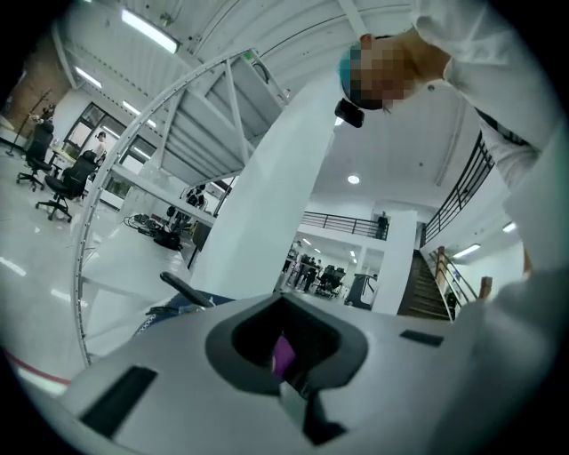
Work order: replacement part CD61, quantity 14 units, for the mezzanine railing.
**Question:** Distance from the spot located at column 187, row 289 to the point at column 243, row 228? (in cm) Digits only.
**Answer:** 26.0

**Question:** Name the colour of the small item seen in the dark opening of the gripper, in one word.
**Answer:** Purple

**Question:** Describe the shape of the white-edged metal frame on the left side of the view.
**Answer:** Curved, like an arch

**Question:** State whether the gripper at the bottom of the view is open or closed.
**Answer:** Mostly closed

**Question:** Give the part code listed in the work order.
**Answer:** The part code listed is CD61.

